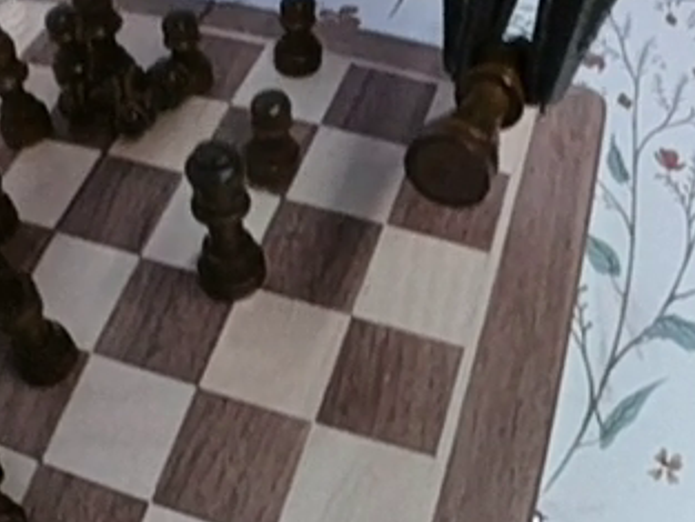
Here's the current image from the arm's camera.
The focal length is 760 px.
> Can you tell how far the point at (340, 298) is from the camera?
19 centimeters.
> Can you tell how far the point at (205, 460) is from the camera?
17 centimeters.
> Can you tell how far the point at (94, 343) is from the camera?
18 centimeters.
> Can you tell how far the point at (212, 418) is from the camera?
17 centimeters.
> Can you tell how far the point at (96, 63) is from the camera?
23 centimeters.
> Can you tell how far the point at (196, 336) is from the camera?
19 centimeters.
